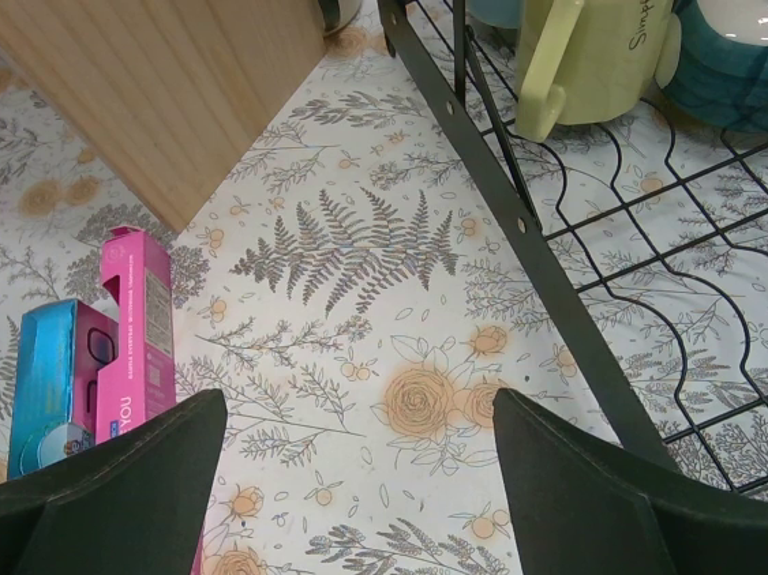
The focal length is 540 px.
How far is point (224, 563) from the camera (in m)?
0.302
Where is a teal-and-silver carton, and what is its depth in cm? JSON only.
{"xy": [66, 339], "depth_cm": 32.5}
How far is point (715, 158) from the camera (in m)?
0.327
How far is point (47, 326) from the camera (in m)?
0.332
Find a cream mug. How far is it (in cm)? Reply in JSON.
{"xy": [589, 60], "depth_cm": 29.1}
